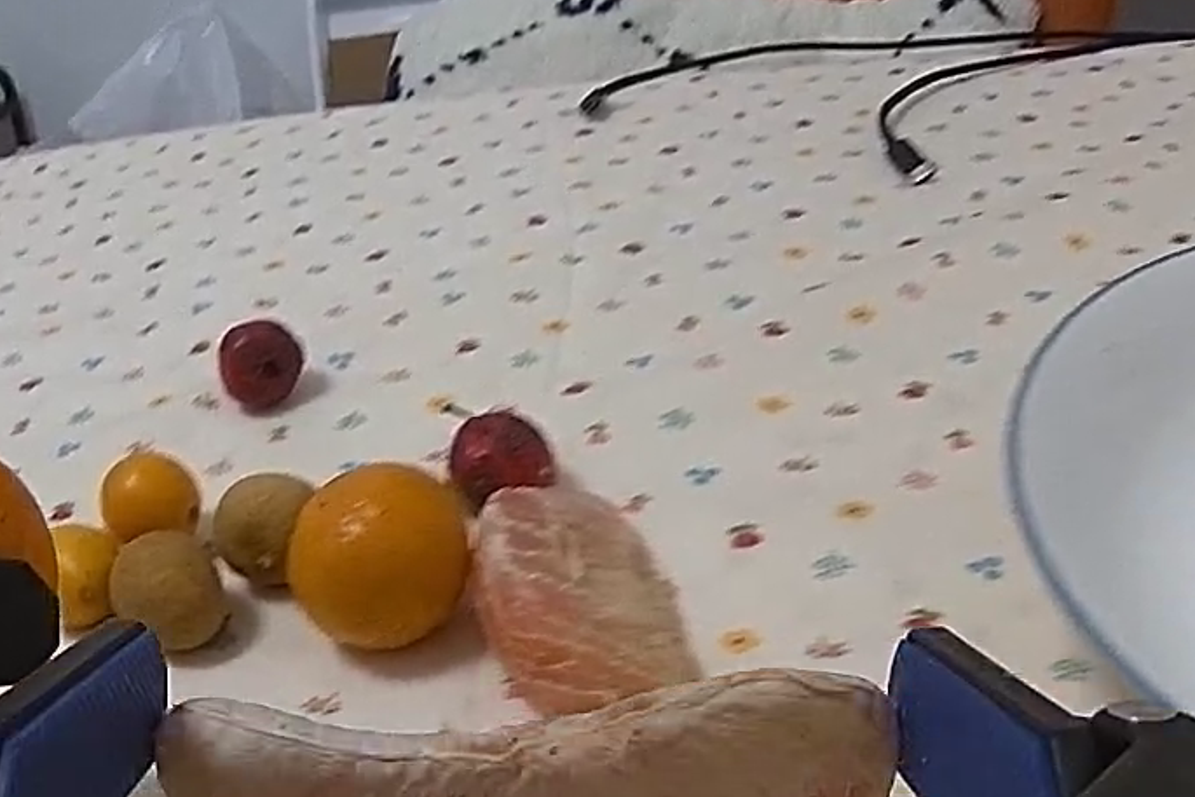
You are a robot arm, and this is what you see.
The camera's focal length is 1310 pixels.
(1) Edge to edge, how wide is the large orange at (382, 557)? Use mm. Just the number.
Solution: 38
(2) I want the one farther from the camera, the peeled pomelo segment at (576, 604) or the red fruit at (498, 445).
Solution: red fruit
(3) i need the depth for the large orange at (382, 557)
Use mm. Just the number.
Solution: 254
